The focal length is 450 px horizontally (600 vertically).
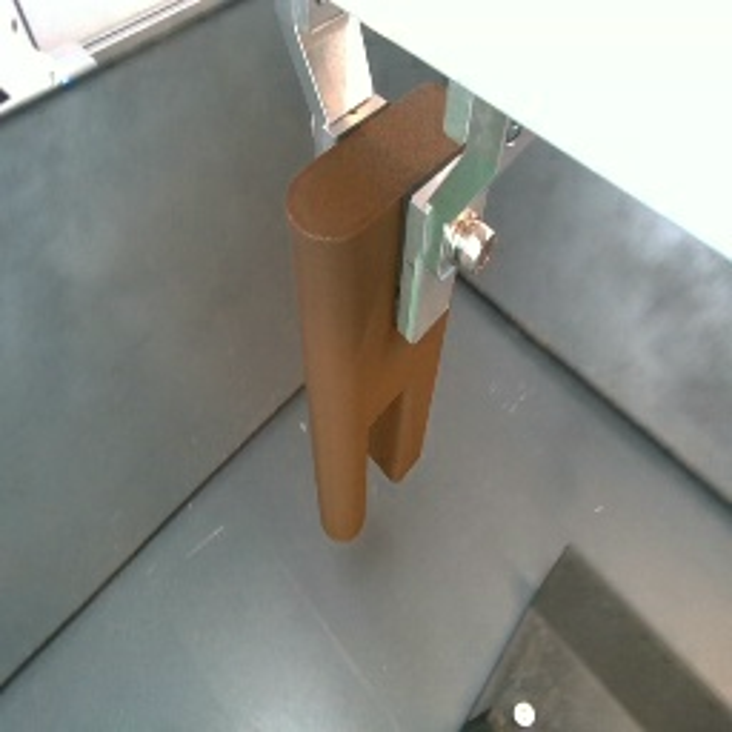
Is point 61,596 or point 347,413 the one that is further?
point 61,596

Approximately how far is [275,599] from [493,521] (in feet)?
0.525

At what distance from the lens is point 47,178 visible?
0.272 m

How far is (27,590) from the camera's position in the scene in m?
0.277

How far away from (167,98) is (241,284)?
107 mm

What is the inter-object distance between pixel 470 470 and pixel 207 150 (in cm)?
26.5

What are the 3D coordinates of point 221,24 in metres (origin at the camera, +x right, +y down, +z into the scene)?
(-0.099, -0.189, 0.324)

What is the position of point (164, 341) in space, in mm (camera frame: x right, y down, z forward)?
(-135, -14, 312)

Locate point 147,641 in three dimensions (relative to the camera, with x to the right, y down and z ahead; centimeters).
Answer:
(-13.8, 13.4, 29.1)

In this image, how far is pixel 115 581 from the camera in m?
0.308

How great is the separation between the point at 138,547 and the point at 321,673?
143mm

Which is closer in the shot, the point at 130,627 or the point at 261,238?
the point at 130,627

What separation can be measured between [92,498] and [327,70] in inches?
10.52

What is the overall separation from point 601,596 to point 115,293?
341 mm

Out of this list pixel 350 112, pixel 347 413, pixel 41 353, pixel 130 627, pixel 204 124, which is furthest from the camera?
pixel 204 124

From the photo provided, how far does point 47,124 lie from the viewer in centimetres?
27.1

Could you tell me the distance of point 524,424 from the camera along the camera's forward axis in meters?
0.362

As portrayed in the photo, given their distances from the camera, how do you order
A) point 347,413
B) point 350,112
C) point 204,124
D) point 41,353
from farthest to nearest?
point 204,124 → point 41,353 → point 347,413 → point 350,112

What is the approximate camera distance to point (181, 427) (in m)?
0.321

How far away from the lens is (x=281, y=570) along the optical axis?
31.2 centimetres

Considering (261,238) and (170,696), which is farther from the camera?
(261,238)

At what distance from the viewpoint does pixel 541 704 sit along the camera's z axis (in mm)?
268

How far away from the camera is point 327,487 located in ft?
0.668
